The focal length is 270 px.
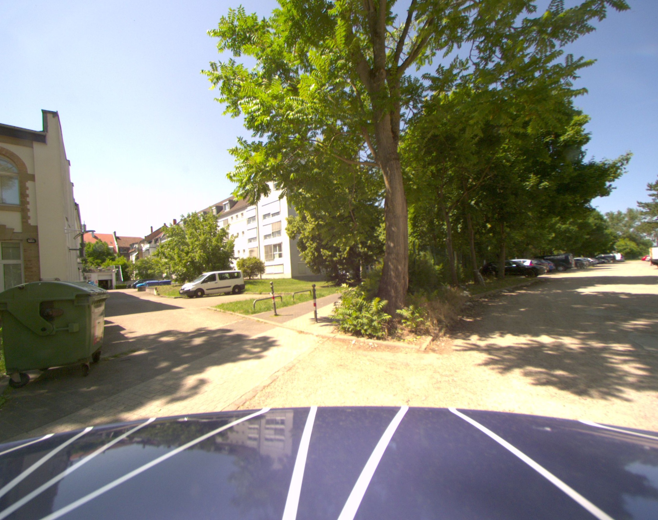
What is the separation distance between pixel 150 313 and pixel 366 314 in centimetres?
1053

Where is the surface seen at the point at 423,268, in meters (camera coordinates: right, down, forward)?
(3.22, 0.32, 9.43)

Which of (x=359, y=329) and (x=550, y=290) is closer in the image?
(x=359, y=329)

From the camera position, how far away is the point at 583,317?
7.31m

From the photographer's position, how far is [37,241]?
10.5 metres

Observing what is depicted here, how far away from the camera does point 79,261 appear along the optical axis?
20256 mm

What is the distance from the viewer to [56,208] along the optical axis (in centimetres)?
1100

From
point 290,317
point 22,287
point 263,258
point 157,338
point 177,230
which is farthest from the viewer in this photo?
point 263,258

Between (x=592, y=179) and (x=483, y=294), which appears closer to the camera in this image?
(x=483, y=294)

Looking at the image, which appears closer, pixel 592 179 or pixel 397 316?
pixel 397 316

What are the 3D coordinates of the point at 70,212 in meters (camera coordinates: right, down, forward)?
(-15.18, -2.76, 15.02)

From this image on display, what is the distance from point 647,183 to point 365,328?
7304 cm

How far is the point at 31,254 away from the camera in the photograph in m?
10.4

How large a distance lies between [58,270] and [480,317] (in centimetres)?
1621

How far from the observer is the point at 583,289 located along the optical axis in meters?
13.0

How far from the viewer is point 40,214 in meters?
10.6

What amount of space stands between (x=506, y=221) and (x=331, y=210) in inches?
495

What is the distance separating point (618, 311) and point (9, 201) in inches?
860

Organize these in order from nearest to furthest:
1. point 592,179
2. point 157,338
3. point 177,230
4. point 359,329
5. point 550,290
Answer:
point 359,329, point 157,338, point 550,290, point 592,179, point 177,230

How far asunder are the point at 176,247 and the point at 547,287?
3058cm

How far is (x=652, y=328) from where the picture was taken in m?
6.05

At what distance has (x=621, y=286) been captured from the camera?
13.2m

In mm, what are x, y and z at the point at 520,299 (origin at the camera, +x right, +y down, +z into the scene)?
(7382, 1547, 10814)
